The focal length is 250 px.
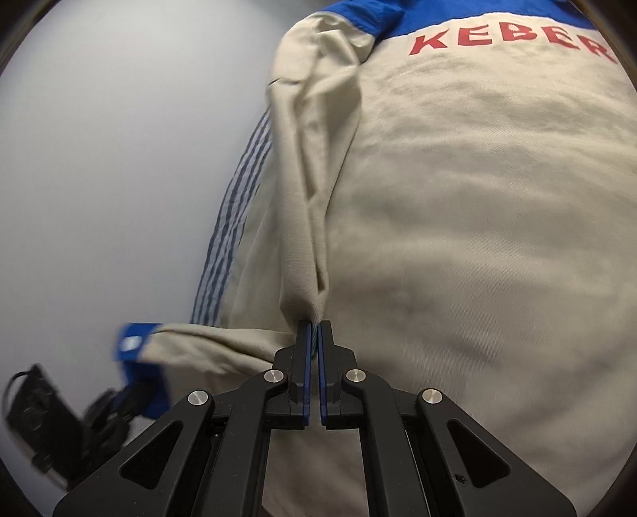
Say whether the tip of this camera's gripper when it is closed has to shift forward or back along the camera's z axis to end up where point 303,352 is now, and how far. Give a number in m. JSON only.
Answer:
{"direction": "back", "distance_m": 0.036}

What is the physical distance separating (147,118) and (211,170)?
0.503 ft

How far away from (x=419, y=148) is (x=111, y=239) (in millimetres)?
422

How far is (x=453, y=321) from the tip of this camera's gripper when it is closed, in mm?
97

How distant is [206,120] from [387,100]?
30.1 centimetres

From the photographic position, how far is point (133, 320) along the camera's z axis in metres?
0.32

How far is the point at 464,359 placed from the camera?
13.5cm

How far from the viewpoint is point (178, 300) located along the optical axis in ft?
1.23

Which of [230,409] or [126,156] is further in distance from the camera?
[126,156]

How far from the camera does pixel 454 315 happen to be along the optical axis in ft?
0.48

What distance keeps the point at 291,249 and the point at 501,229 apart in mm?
150

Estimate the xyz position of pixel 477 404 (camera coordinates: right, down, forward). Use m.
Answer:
(0.112, 0.097, 0.118)

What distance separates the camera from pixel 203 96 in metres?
0.32

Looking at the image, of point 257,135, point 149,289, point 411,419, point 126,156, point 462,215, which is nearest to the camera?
point 411,419

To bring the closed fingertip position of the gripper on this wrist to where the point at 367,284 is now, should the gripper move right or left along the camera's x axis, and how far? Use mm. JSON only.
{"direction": "right", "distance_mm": 42}

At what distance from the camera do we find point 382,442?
4.8cm

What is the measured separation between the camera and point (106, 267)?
27.7 centimetres

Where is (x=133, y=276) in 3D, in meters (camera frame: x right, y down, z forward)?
(-0.287, 0.021, 0.313)

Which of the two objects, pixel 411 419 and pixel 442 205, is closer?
pixel 411 419

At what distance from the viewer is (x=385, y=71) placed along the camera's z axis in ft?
0.84

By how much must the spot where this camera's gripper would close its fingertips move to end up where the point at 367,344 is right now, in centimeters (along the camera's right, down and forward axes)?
(4.1, 2.7, 5.2)

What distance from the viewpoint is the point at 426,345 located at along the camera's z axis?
0.507 ft

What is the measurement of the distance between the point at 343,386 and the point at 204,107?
1.491ft

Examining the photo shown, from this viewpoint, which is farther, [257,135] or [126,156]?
[257,135]

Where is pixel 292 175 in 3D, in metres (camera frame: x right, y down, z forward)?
(-0.013, -0.054, 0.143)

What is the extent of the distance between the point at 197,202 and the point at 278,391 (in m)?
0.38

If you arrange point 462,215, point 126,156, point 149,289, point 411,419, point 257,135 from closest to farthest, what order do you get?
point 411,419
point 462,215
point 126,156
point 149,289
point 257,135
